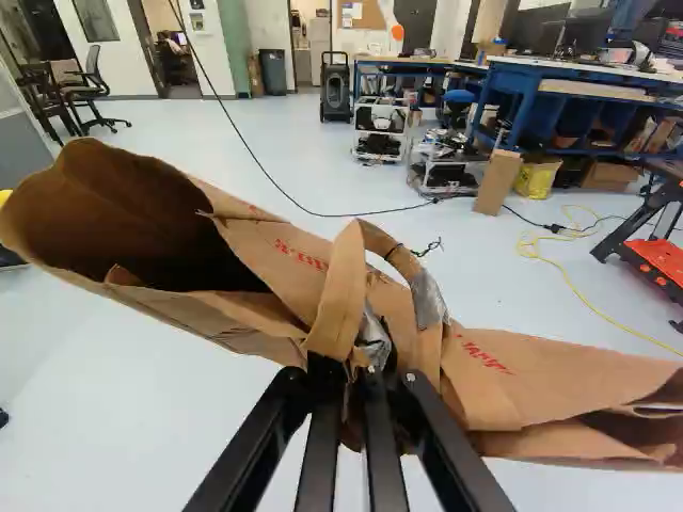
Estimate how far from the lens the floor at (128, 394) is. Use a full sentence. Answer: From the viewpoint of this photo, the floor at (128, 394) is 94 cm away.
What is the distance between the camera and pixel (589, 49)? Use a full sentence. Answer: The photo places pixel (589, 49) at a depth of 204 cm.
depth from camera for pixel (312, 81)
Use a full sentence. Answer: In this image, the depth of pixel (312, 81) is roughly 613 cm.
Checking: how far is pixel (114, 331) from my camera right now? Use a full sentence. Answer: By my estimate, pixel (114, 331) is 114 cm from the camera.
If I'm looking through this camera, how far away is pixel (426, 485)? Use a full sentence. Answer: Along the camera's viewing axis, pixel (426, 485) is 76 cm out.
